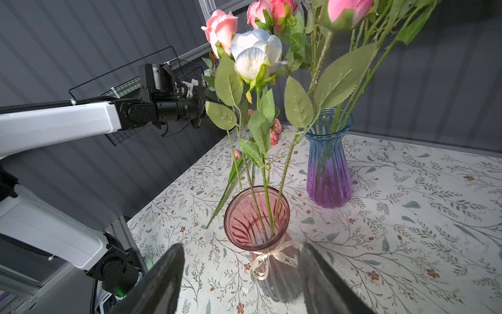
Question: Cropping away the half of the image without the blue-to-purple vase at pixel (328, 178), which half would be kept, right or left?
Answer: right

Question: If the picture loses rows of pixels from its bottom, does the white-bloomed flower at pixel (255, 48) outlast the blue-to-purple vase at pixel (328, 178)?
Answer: yes

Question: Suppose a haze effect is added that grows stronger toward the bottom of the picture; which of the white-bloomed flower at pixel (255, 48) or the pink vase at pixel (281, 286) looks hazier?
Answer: the pink vase

